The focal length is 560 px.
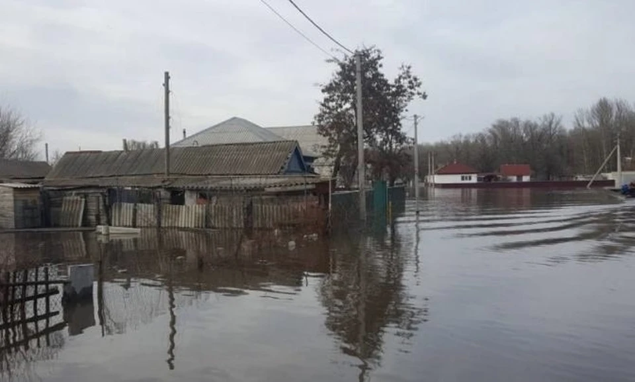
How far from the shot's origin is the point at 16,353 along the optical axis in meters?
7.16

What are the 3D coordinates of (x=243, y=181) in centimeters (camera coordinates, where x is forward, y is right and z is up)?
(2786, -369, 49)

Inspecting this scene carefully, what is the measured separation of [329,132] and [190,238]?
23.0m

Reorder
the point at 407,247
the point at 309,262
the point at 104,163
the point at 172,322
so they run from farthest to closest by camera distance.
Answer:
the point at 104,163 > the point at 407,247 > the point at 309,262 > the point at 172,322

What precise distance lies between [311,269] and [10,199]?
19913 millimetres

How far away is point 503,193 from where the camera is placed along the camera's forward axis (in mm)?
63531

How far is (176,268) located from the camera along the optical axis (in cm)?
1381

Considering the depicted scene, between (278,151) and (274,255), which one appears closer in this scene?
(274,255)

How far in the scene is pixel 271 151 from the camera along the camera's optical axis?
106 ft

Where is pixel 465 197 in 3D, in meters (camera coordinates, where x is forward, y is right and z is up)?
(55.72, 14.67, -0.66)

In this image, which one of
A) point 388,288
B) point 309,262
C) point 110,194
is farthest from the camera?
point 110,194

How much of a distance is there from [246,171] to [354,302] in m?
22.5

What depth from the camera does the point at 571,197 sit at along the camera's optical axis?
167 feet

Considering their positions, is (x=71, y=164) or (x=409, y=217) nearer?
(x=409, y=217)

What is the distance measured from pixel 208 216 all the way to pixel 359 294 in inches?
622

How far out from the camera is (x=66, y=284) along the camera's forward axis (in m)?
9.63

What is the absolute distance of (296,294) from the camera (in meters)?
10.6

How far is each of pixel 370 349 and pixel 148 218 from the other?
68.6 ft

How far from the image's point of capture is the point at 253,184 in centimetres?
2598

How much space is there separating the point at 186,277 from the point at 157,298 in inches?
87.4

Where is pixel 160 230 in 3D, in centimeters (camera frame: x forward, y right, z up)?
(2439, -682, -172)

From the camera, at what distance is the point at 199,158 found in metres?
34.4

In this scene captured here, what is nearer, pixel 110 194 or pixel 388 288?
pixel 388 288
